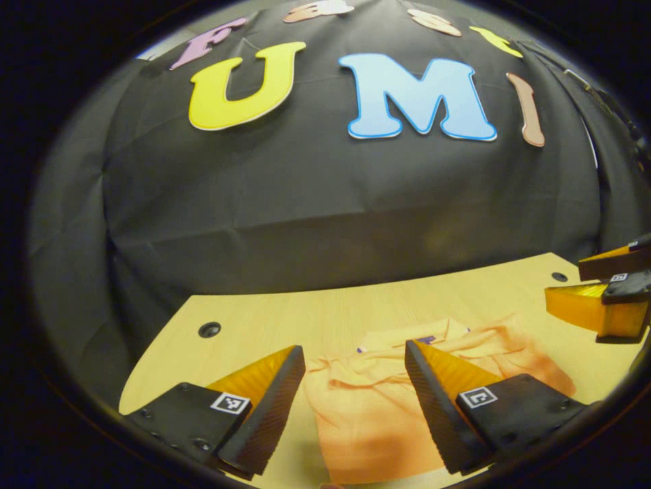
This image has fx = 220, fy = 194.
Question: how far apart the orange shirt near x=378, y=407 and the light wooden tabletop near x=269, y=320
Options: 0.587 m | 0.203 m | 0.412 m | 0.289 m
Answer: 0.289 m

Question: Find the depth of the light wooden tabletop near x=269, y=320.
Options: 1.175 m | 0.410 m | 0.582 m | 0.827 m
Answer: 0.410 m

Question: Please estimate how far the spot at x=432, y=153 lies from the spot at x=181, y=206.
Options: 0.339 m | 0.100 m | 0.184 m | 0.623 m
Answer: 0.623 m

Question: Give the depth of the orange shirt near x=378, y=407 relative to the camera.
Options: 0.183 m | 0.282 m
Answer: 0.183 m

